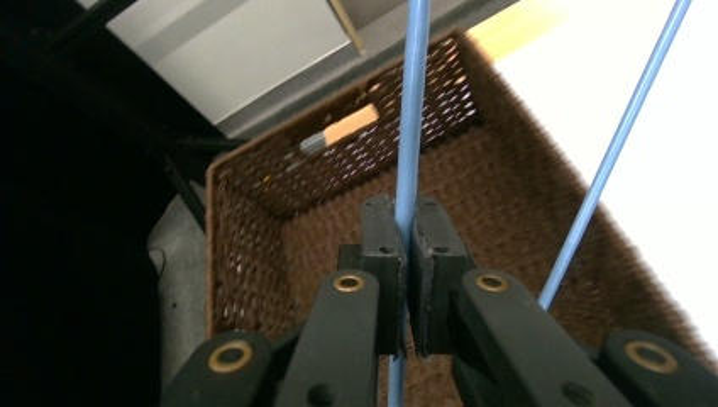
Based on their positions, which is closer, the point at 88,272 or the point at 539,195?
the point at 539,195

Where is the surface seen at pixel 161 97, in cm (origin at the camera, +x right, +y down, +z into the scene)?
(-62.0, -33.2, 114.5)

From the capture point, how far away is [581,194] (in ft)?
0.66

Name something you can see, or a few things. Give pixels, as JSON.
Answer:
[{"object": "hanger", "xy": [410, 102]}]

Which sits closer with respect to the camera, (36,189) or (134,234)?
(36,189)

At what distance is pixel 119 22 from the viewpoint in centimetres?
114.2

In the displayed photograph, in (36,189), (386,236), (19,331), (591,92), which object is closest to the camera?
(386,236)

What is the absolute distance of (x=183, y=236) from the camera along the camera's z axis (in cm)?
150.6

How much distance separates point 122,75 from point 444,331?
126.9 cm

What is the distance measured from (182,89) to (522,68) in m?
1.32

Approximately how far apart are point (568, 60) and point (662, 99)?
0.10 metres

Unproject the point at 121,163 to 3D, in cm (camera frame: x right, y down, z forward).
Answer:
(-84.4, -14.2, 129.2)

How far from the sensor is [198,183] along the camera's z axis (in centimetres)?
140.6

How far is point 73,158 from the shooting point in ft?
3.78

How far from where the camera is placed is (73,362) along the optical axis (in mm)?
953

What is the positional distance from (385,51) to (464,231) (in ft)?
4.17

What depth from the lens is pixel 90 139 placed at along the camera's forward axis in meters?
1.18

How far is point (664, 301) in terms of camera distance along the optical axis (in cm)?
16.3
